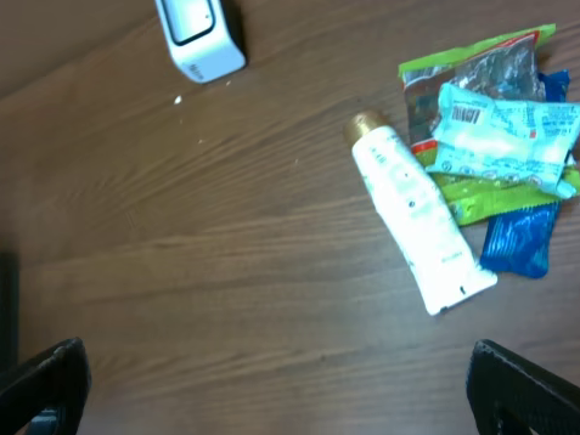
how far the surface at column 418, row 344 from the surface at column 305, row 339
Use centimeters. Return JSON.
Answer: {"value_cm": 12.4}
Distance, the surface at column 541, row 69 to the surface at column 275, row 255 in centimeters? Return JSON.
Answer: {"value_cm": 34.0}
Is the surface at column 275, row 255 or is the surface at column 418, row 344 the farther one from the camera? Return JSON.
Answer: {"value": "surface at column 275, row 255"}
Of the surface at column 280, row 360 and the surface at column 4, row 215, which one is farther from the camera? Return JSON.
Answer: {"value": "surface at column 4, row 215"}
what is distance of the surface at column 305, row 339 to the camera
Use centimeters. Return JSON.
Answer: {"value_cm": 45.4}
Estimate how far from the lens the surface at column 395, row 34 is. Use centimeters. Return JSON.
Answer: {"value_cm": 46.0}
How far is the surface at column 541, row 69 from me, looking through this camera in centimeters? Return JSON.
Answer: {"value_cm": 39.0}
